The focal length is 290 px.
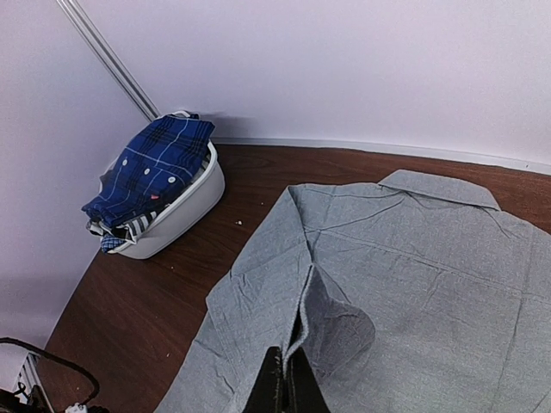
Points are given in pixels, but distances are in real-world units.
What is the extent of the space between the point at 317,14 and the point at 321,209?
274 millimetres

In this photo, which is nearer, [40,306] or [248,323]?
[248,323]

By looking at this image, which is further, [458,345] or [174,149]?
[174,149]

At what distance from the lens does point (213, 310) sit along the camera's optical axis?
1.223 feet

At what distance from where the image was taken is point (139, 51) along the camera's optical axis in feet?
1.784

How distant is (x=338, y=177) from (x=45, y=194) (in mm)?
642

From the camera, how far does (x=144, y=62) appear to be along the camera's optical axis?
1.872 ft

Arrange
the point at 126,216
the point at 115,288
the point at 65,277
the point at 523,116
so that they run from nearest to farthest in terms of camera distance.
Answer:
the point at 523,116
the point at 126,216
the point at 115,288
the point at 65,277

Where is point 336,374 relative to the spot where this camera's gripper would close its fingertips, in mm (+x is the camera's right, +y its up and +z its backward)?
(58, -126, -178)

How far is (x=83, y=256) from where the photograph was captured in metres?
0.627

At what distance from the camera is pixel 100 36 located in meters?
0.538

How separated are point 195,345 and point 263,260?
0.155 metres

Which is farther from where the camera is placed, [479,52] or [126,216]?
[126,216]

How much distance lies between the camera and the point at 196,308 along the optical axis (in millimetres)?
399

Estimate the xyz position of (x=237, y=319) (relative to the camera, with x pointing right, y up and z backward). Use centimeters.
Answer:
(-5.5, -14.9, -35.6)

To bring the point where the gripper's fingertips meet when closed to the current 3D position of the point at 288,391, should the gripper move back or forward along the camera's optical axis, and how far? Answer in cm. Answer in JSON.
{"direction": "back", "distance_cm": 2.3}

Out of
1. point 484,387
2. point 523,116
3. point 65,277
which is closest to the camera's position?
point 484,387

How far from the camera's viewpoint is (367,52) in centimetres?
34.8

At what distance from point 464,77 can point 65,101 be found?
2.561 feet

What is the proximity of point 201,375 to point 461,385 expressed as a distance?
306mm

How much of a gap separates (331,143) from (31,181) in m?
0.657

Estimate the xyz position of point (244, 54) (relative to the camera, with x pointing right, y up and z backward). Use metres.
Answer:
(-0.059, 0.253, -0.446)

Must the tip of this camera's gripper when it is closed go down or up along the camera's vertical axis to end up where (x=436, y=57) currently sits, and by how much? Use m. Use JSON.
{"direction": "up", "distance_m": 0.242}

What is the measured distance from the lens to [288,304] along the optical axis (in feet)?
1.131

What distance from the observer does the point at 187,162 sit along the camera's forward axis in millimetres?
491

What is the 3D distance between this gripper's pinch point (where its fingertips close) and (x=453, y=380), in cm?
24.6

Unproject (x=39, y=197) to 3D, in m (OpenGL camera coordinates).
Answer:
(-0.555, 0.016, -0.514)
